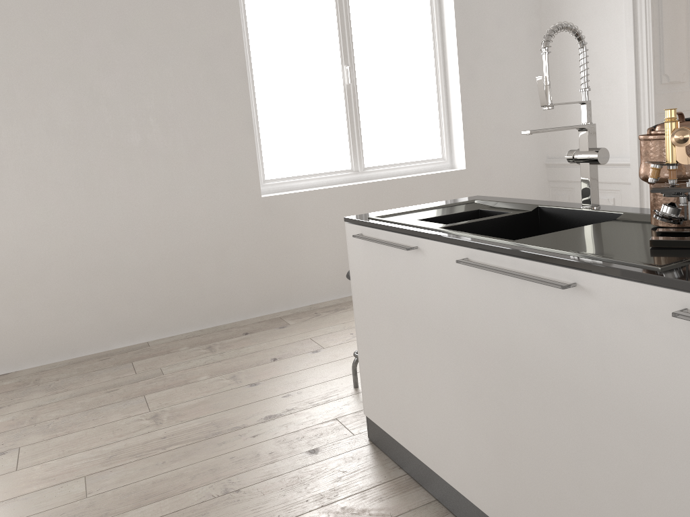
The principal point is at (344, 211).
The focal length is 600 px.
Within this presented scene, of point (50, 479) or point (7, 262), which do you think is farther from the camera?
point (7, 262)

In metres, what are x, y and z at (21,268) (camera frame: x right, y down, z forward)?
(-1.91, 0.34, 3.52)

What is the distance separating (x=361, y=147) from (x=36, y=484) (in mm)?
3120

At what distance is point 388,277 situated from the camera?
6.54 ft

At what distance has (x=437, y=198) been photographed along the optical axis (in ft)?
15.6

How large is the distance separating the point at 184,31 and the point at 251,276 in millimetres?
1680

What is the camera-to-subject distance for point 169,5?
3778mm

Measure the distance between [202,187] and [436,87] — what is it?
2132mm

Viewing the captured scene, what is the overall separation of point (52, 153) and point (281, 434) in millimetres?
2239

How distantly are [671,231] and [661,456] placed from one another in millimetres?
496

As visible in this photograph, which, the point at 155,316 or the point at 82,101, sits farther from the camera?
the point at 155,316

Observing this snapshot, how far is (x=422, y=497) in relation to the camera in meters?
1.94

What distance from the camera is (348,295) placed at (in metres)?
4.48

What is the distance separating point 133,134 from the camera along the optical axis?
147 inches

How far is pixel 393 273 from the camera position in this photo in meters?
1.96

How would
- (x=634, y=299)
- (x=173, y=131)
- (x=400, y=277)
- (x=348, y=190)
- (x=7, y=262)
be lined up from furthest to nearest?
(x=348, y=190), (x=173, y=131), (x=7, y=262), (x=400, y=277), (x=634, y=299)

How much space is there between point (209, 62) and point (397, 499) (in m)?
2.95

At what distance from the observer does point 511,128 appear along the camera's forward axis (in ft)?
16.5

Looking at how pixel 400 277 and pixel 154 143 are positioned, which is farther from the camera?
pixel 154 143

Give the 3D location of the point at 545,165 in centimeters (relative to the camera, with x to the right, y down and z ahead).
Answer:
(176, -40, 523)

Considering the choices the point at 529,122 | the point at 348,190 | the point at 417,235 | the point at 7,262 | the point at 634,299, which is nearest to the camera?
the point at 634,299

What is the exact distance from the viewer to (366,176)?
15.3 feet

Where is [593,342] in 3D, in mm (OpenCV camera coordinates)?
(511, 272, 1226)
